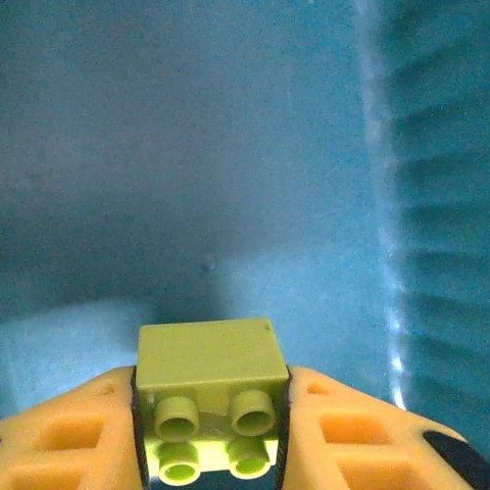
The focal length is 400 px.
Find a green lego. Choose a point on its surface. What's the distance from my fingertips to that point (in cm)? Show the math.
Where the fingertips would meet: at (210, 391), depth ≈ 9.4 cm
Green lego: at (211, 378), depth ≈ 8.1 cm
Ahead = object depth - fingertip depth = 8.1 - 9.4 = -1.3 cm
Right of the fingertips ≈ 0.0 cm
Down from the fingertips ≈ -0.7 cm
Total distance = sqrt(ahead^2 + right^2 + down^2) = sqrt((-1.3)^2 + 0.0^2 + (-0.7)^2) = 1.5 cm
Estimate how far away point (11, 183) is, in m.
0.108
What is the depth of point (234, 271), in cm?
12.7
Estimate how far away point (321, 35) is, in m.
0.127
